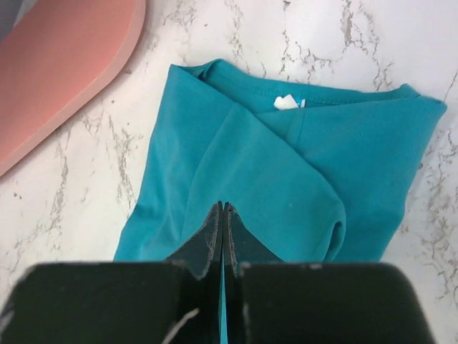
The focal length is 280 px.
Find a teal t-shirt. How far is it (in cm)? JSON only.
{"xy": [315, 177], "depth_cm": 19.5}
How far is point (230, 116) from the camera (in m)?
0.23
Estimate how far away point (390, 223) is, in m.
0.18
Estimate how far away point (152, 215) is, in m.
0.26
